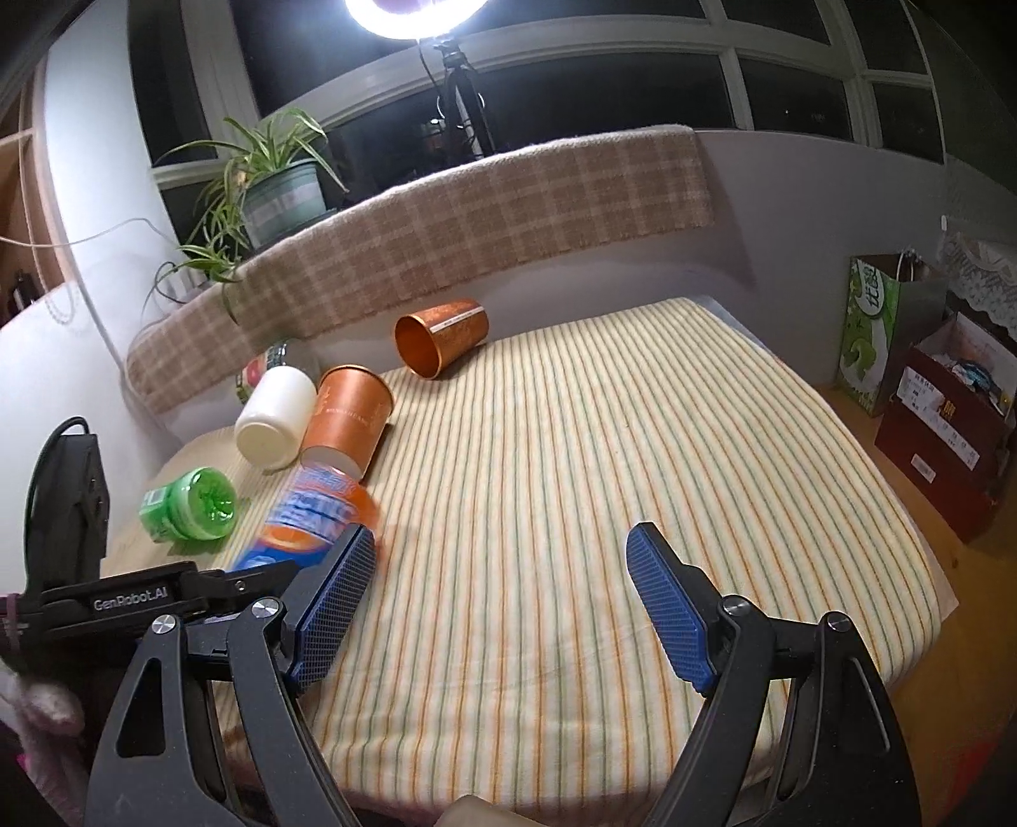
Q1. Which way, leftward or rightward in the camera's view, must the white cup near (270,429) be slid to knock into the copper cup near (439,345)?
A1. Rightward

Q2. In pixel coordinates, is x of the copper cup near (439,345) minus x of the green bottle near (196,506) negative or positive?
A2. Positive

